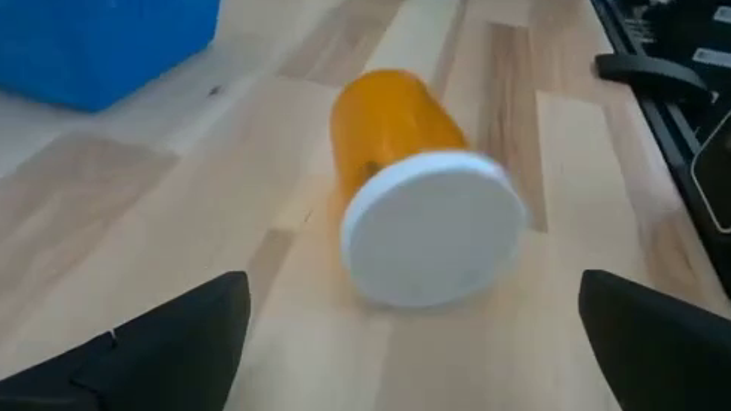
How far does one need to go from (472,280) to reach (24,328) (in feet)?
0.380

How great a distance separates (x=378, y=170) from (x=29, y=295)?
9.8 cm

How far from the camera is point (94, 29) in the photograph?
16.9 centimetres

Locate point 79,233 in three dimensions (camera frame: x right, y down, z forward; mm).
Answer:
(-86, 8, 147)

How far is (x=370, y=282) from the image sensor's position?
0.131 metres

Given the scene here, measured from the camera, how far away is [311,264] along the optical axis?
0.148 metres

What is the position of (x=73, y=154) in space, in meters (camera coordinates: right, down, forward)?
(-0.106, -0.019, 0.177)

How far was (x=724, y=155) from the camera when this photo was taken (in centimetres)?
16.7

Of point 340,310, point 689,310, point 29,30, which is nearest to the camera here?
point 689,310

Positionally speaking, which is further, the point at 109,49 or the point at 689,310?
the point at 109,49

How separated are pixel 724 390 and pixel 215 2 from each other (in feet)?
0.791

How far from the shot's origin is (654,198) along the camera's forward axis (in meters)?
0.199

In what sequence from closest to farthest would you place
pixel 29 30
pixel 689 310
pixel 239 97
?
pixel 689 310
pixel 29 30
pixel 239 97

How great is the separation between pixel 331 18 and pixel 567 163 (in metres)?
0.188

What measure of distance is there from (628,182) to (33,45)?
23.9 cm

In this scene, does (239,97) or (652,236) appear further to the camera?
(239,97)

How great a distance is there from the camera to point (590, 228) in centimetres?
17.9

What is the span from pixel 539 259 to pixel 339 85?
136mm

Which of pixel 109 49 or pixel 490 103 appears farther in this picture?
pixel 490 103

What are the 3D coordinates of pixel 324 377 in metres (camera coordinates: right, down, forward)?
(-0.010, 0.043, 0.119)

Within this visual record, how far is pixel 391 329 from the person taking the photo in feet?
0.436

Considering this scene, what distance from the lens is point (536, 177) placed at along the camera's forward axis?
20.1 cm

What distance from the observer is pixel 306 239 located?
0.157m
